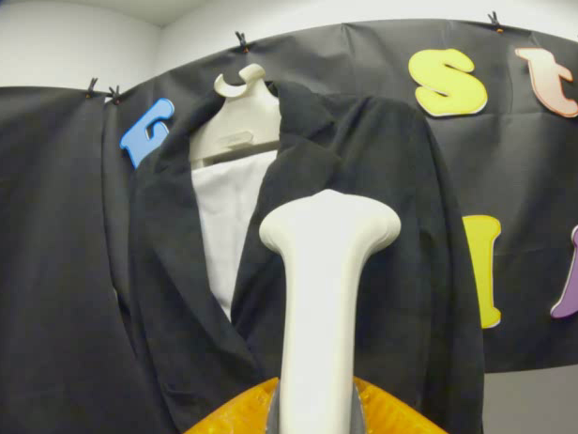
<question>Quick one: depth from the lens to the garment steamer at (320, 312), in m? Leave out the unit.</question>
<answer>0.118</answer>
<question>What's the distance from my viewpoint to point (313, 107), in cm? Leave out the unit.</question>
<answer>29.1</answer>
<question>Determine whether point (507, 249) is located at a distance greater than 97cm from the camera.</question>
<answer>no</answer>
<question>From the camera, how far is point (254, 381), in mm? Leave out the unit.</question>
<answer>254</answer>
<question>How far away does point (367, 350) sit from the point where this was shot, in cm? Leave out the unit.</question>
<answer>22.4</answer>
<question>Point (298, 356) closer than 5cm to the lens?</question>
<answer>no</answer>
